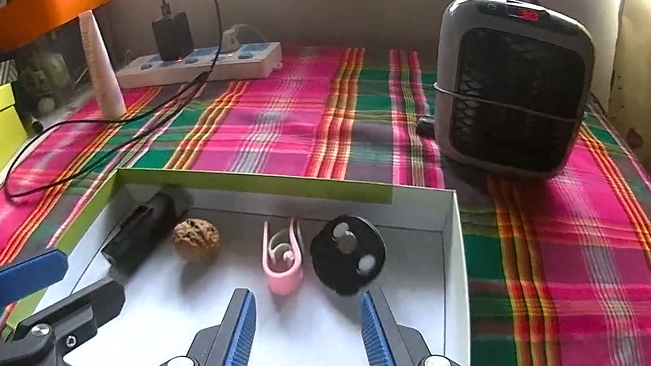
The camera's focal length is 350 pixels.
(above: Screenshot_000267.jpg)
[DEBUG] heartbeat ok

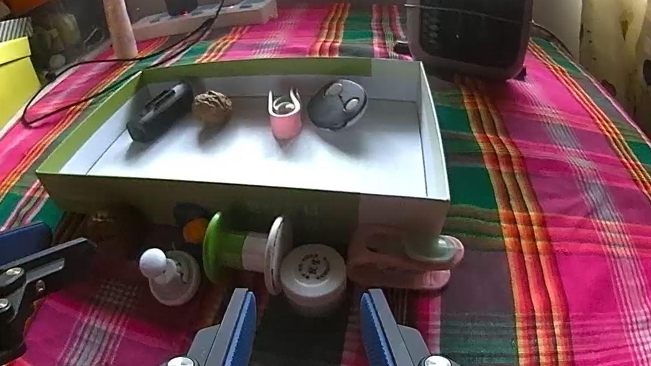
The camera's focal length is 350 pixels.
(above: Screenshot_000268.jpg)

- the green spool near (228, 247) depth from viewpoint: 6 inches
